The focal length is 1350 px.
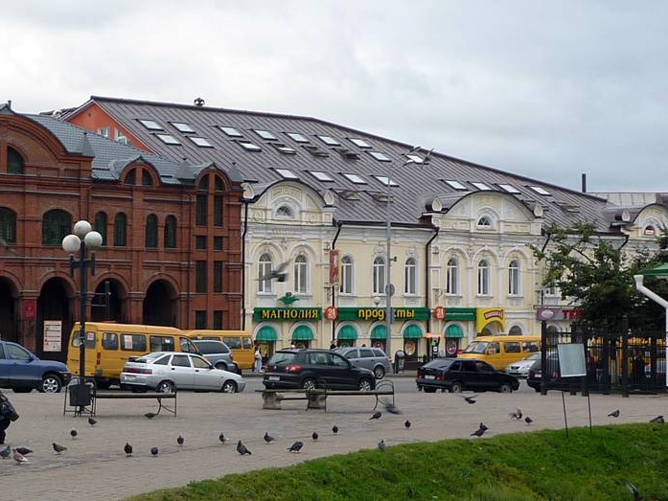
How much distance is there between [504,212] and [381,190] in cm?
707

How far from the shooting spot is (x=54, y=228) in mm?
59980

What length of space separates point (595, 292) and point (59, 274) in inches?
991

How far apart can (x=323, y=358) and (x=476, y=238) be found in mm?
32032

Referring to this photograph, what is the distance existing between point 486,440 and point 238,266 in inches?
1623

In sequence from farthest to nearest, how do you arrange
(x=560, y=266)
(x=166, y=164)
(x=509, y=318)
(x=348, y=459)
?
(x=509, y=318)
(x=166, y=164)
(x=560, y=266)
(x=348, y=459)

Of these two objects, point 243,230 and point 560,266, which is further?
point 243,230

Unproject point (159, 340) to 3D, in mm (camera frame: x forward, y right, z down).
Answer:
(46336, -5980, 3088)

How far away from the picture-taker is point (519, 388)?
48.3 m

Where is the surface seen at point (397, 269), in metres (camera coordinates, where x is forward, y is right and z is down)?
(70.96, 3.32, 1.01)

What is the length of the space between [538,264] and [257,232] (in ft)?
63.6

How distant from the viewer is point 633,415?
1219 inches

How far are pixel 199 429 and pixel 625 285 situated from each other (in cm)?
2330

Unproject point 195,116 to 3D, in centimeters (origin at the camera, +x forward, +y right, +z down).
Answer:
(7495, -770, -744)

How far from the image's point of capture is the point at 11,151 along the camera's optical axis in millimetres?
58314

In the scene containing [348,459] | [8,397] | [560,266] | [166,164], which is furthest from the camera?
[166,164]

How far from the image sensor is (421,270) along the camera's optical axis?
7235cm

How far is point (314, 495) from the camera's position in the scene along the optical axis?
1873 centimetres

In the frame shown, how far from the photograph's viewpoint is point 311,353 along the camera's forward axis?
4284 centimetres

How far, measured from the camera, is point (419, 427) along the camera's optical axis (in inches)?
1077

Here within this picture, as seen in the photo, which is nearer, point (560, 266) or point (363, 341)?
point (560, 266)

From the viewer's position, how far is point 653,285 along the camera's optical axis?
1810 inches
